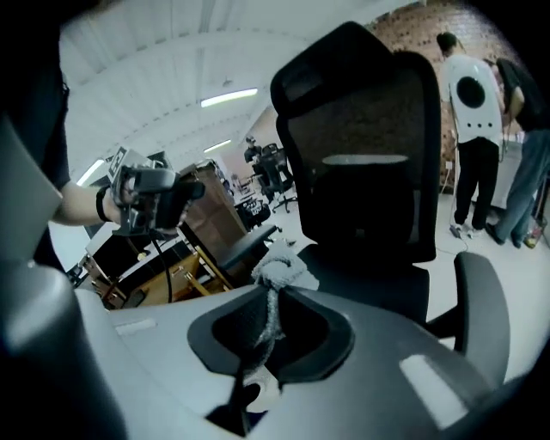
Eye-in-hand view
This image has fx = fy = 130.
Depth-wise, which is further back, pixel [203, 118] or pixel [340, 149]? Pixel [203, 118]
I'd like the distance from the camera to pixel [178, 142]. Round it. 3.1 meters
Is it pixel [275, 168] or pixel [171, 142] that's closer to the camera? Pixel [275, 168]
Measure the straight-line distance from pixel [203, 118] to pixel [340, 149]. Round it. 4.1 meters
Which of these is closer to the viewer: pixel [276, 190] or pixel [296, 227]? Pixel [296, 227]
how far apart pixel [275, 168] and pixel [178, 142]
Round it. 3.5 meters
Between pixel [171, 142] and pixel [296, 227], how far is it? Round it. 4.4 meters
